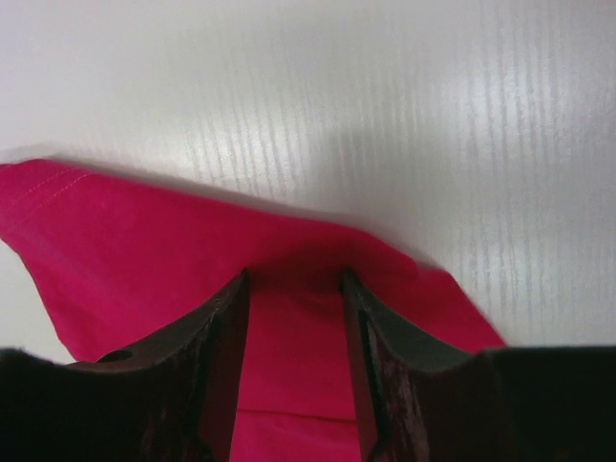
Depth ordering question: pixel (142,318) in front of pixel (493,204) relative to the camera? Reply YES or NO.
NO
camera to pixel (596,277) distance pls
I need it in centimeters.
12.7
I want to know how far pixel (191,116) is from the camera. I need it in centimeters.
14.3
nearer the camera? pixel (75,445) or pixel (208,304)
pixel (75,445)
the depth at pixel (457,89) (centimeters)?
11.9
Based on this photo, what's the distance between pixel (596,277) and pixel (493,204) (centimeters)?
4.3
